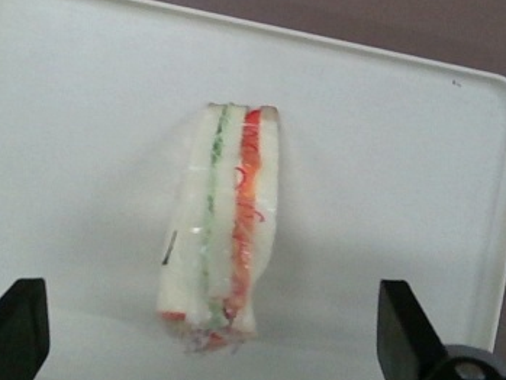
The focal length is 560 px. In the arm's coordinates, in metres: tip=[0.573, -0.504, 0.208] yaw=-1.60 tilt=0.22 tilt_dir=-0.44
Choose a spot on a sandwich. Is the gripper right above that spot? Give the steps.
Sandwich: pixel (219, 222)
Spot straight below the gripper: (211, 209)
Offset right in the picture ~ 0.004 m
Offset up in the picture ~ -0.007 m
Picture right, in the arm's axes = (cos(yaw), sin(yaw)) = (cos(-1.60), sin(-1.60)) = (-0.029, -1.000)
Picture up, in the arm's axes = (-sin(yaw), cos(yaw)) = (1.000, -0.029)
Move = offset right * picture right + offset up * picture up = 0.004 * (-0.029, -1.000) + (-0.007) * (1.000, -0.029) = (-0.007, -0.004) m
New position = tip + move = (0.573, -0.504) + (-0.007, -0.004) = (0.566, -0.508) m
Distance to move = sqrt((-0.007)**2 + (-0.004)**2) = 0.008 m
Lined up (within 0.02 m)? 0.008 < 0.02, so yes
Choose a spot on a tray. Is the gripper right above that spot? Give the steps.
Tray: pixel (22, 131)
Spot straight below the gripper: (211, 209)
Offset right in the picture ~ -0.117 m
Offset up in the picture ~ 0.046 m
Picture right, in the arm's axes = (cos(yaw), sin(yaw)) = (cos(-1.60), sin(-1.60)) = (-0.029, -1.000)
Picture up, in the arm's axes = (-sin(yaw), cos(yaw)) = (1.000, -0.029)
Move = offset right * picture right + offset up * picture up = -0.117 * (-0.029, -1.000) + 0.046 * (1.000, -0.029) = (0.049, 0.116) m
New position = tip + move = (0.573, -0.504) + (0.049, 0.116) = (0.622, -0.388) m
Distance to move = sqrt(0.049**2 + 0.116**2) = 0.126 m
Lined up (within 0.02 m)? 0.126 >= 0.02, so no
